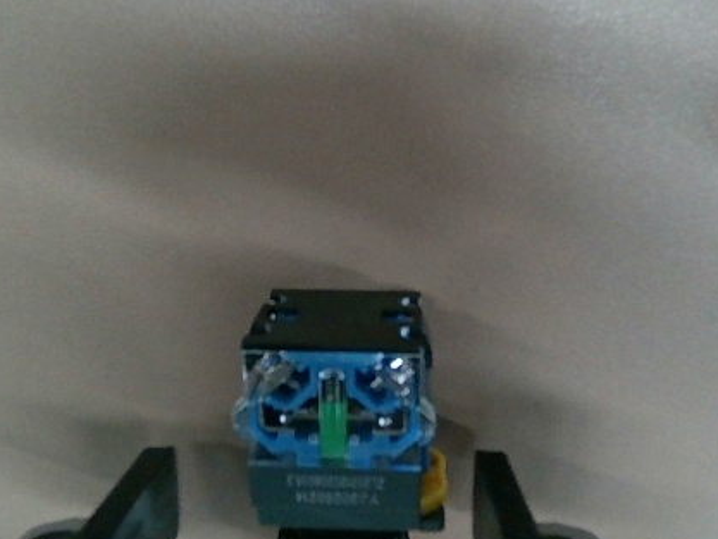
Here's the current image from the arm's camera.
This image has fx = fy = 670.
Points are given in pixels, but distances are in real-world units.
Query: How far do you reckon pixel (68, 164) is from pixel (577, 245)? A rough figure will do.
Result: Estimated: 4 inches.
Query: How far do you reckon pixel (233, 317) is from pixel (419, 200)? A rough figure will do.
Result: Estimated: 2 inches.
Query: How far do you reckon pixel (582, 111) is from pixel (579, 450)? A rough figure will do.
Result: Estimated: 3 inches.
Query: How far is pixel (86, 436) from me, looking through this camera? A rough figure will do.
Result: 6 inches or so.
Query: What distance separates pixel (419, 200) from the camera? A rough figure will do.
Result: The depth is 5 inches.
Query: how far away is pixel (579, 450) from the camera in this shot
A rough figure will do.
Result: About 6 inches.
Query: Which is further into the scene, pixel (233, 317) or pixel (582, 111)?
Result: Pixel (233, 317) is the more distant one.
